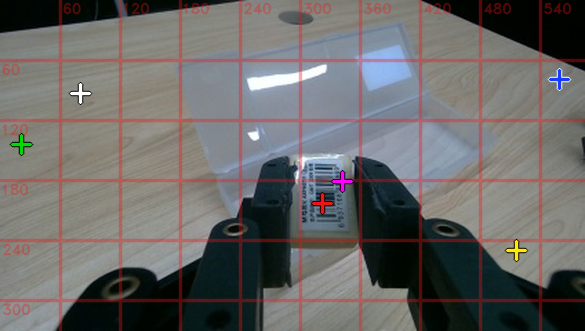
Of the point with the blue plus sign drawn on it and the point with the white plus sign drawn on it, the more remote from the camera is the point with the blue plus sign drawn on it.
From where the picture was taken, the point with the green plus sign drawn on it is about 9 inches away.
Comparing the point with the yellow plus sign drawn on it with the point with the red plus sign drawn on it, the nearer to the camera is the point with the red plus sign drawn on it.
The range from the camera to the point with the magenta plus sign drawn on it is 4 inches.
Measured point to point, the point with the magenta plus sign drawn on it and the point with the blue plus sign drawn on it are 16 inches apart.
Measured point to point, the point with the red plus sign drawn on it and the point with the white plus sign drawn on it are 11 inches apart.
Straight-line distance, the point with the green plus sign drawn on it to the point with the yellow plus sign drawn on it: 14 inches.
